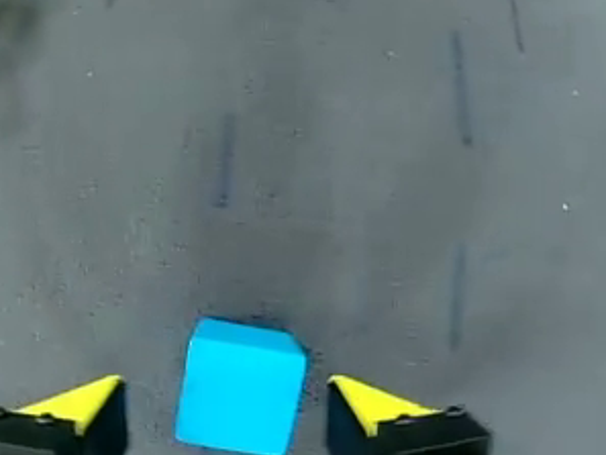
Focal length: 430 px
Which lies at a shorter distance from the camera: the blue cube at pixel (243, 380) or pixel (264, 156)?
the blue cube at pixel (243, 380)
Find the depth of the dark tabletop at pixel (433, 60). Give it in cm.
About 14.3 cm.
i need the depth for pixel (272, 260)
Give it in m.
I'd estimate 0.133 m.
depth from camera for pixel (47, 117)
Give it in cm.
Its depth is about 12.4 cm.
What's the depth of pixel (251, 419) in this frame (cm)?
It's about 9.9 cm away.
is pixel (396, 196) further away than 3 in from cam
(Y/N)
Y.
